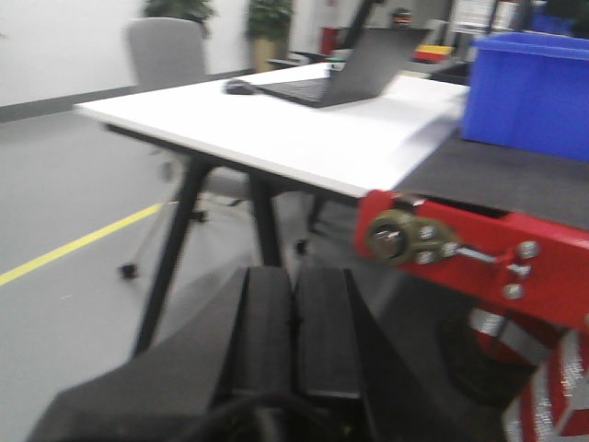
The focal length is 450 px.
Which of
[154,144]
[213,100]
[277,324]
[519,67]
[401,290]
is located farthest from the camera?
[401,290]

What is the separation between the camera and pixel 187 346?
82 millimetres

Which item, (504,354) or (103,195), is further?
(103,195)

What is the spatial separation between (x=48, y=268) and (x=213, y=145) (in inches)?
47.56

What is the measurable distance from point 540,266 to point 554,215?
0.351 feet

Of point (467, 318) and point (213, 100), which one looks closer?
point (213, 100)

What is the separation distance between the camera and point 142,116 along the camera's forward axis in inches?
36.94

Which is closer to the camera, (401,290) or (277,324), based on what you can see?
(277,324)

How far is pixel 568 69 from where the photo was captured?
0.715 meters

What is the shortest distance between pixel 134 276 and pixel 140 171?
1.058 m

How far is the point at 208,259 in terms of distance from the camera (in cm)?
184.9

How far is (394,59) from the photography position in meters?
1.178

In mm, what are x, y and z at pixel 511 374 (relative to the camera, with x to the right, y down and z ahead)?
(697, 533, 1407)

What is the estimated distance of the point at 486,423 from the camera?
48.96 inches

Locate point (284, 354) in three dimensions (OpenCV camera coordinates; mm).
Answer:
(0, 29, 87)

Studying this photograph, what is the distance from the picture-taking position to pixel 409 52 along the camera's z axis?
1.205m

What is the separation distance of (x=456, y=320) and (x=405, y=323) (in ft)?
0.637

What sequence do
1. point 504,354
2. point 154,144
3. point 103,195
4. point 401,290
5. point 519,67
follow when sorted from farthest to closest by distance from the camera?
point 103,195 → point 401,290 → point 504,354 → point 154,144 → point 519,67

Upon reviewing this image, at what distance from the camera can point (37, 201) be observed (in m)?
2.183

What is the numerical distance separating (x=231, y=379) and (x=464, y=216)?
20.36 inches

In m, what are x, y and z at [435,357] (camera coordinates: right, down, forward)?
(0.484, 0.502, 1.463)

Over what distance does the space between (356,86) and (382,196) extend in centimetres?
64.4

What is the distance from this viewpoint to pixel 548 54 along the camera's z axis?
0.707 meters
